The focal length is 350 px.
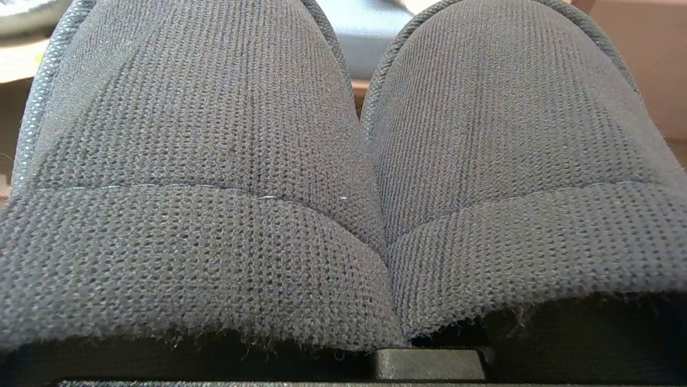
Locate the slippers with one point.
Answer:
(343, 177)

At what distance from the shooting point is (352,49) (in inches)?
23.34
